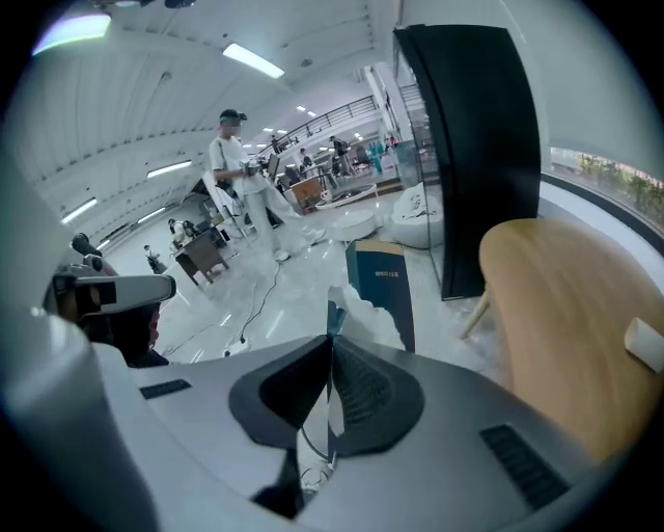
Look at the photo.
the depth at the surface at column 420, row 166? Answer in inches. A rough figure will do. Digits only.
26

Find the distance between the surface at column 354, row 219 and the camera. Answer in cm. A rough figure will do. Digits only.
147

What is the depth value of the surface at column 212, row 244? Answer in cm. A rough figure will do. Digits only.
230

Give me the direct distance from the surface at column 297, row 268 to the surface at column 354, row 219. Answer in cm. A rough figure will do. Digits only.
73

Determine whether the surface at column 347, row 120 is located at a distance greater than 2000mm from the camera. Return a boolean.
True

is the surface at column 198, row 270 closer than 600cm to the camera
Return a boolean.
True

